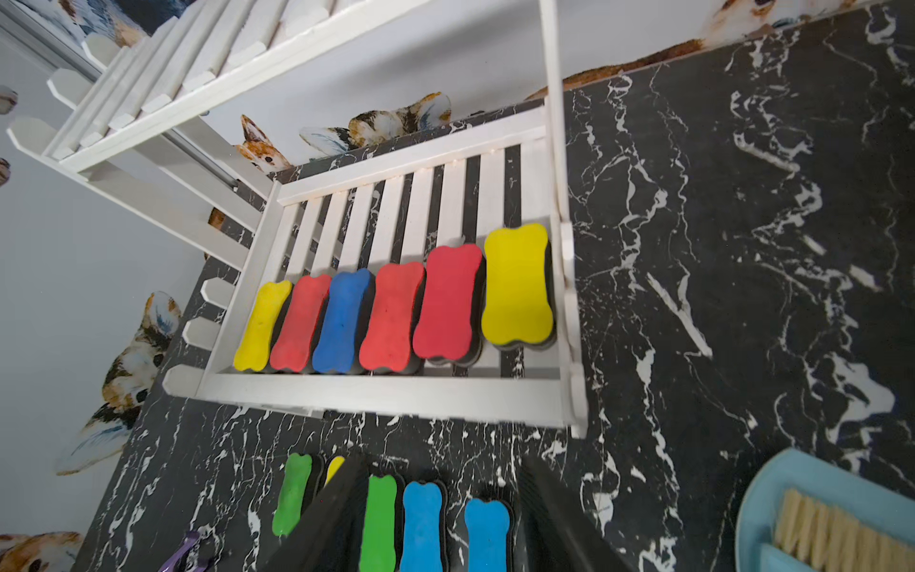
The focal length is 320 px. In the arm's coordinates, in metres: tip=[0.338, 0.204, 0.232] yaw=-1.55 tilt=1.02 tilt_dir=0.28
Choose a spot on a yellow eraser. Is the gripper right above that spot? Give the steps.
Yellow eraser: at (519, 312)
Going straight down, the gripper lands at: (546, 477)
Error right in the picture ≈ 0.017 m (as if seen from straight overhead; perspective puts the point's pixel left of the landing spot)
Error up in the picture ≈ 0.074 m
Picture right, in the arm's axes = (cos(yaw), sin(yaw)) = (cos(-1.55), sin(-1.55)) = (0.021, -1.000)
Picture up, in the arm's axes = (-sin(yaw), cos(yaw)) = (1.000, 0.021)
Move = error right × picture right + error up × picture up = 0.017 × (0.021, -1.000) + 0.074 × (1.000, 0.021) = (0.074, -0.015) m
New position = tip + move = (0.338, 0.204) + (0.074, -0.015) = (0.412, 0.189) m
Length of the move = √(0.074² + (-0.015)²) = 0.076 m
Lined up (within 0.02 m)? 0.076 ≥ 0.02, so no
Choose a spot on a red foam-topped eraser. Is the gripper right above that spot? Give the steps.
Red foam-topped eraser: at (290, 354)
Going straight down, the gripper lands at: (546, 477)
Error right in the picture ≈ -0.149 m
Error up in the picture ≈ 0.071 m
Picture right, in the arm's axes = (cos(yaw), sin(yaw)) = (cos(-1.55), sin(-1.55)) = (0.021, -1.000)
Picture up, in the arm's axes = (-sin(yaw), cos(yaw)) = (1.000, 0.021)
Move = error right × picture right + error up × picture up = -0.149 × (0.021, -1.000) + 0.071 × (1.000, 0.021) = (0.068, 0.150) m
New position = tip + move = (0.338, 0.204) + (0.068, 0.150) = (0.406, 0.354) m
Length of the move = √(0.068² + 0.150²) = 0.165 m
Lined up (within 0.02 m)? 0.165 ≥ 0.02, so no
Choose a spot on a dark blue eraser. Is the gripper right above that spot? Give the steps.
Dark blue eraser: at (350, 299)
Going straight down, the gripper lands at: (546, 477)
Error right in the picture ≈ -0.099 m
Error up in the picture ≈ 0.102 m
Picture right, in the arm's axes = (cos(yaw), sin(yaw)) = (cos(-1.55), sin(-1.55)) = (0.021, -1.000)
Picture up, in the arm's axes = (-sin(yaw), cos(yaw)) = (1.000, 0.021)
Move = error right × picture right + error up × picture up = -0.099 × (0.021, -1.000) + 0.102 × (1.000, 0.021) = (0.100, 0.101) m
New position = tip + move = (0.338, 0.204) + (0.100, 0.101) = (0.438, 0.305) m
Length of the move = √(0.100² + 0.101²) = 0.142 m
Lined up (within 0.02 m)? 0.142 ≥ 0.02, so no
